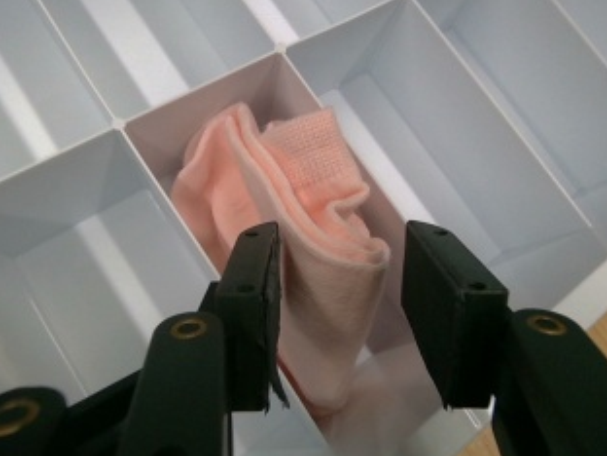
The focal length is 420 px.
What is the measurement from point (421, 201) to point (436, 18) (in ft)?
0.29

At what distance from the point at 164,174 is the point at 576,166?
191 mm

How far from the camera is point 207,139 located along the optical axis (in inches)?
5.20

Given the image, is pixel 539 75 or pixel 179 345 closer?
pixel 179 345

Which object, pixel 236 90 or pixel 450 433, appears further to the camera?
pixel 236 90

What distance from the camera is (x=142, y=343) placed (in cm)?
15.9

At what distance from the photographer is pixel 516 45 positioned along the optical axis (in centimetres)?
19.6

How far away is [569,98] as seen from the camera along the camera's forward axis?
0.19m

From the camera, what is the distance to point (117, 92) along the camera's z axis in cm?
18.4

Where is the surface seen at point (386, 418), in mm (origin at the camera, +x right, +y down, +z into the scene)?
(21, 49, 109)

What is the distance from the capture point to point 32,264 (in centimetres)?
16.0

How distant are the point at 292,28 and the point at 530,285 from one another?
0.515 ft

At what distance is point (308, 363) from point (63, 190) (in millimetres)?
100

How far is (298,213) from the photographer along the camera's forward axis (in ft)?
0.32

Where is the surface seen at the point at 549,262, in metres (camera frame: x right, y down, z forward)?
(0.088, 0.012, 0.149)

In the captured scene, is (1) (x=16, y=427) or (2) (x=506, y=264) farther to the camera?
(2) (x=506, y=264)

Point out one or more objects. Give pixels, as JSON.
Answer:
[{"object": "folded pink sock", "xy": [306, 205]}]

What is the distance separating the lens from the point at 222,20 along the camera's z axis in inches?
6.80
